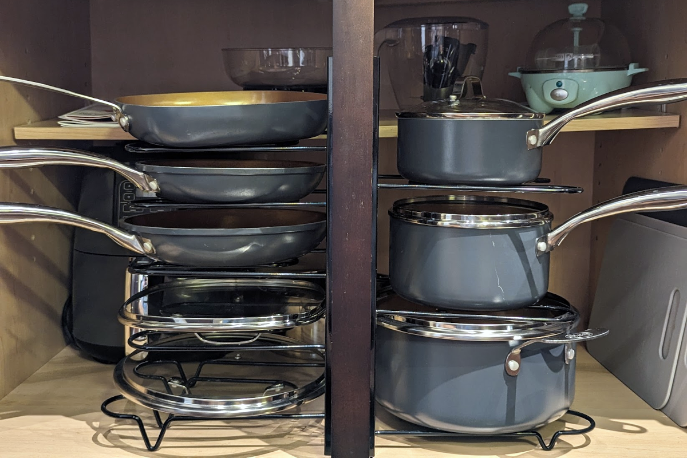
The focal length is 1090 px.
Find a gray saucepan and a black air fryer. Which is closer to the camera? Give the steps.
Gray saucepan: at (477, 364), depth ~ 132.8 cm
Black air fryer: at (99, 264), depth ~ 159.4 cm
Depths: 132.8 < 159.4
Closer to the camera: gray saucepan
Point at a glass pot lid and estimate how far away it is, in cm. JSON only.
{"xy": [225, 378], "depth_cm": 145.6}
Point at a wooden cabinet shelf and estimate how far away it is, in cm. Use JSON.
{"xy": [385, 127], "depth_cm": 145.1}
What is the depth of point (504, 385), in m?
1.33
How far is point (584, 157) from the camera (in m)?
1.72
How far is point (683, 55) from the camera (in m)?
1.46
